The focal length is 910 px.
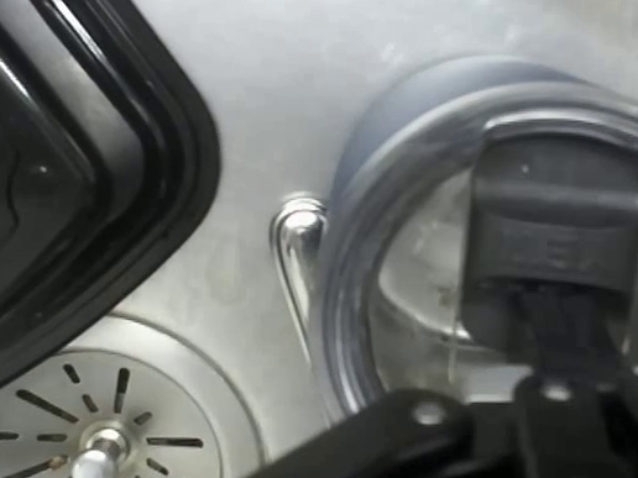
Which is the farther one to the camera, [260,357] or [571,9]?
[260,357]

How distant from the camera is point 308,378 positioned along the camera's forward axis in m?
0.278

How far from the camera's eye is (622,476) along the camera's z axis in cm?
9.8

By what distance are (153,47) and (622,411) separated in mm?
176

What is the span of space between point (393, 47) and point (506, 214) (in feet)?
0.336

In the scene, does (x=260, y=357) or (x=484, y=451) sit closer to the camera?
(x=484, y=451)

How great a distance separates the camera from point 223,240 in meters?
0.270

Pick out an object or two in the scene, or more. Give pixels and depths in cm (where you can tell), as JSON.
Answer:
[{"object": "black slider", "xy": [558, 216], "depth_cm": 16.4}, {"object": "thin metal utensil", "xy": [298, 245], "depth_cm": 26.4}, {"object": "drain", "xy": [95, 463], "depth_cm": 28.8}, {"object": "mug", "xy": [398, 119]}]

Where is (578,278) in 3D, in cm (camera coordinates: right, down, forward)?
(4.7, 0.7, 16.2)

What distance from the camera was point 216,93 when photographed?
10.24 inches

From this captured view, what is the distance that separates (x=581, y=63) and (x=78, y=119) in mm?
136

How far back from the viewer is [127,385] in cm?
28.5

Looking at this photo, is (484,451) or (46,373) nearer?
(484,451)

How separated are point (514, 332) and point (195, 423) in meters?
0.152

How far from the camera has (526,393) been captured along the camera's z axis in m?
0.126

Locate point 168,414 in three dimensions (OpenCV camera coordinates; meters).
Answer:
(-0.046, 0.054, 0.286)

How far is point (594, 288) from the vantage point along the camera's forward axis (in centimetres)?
16.2

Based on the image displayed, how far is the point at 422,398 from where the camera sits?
0.399 ft
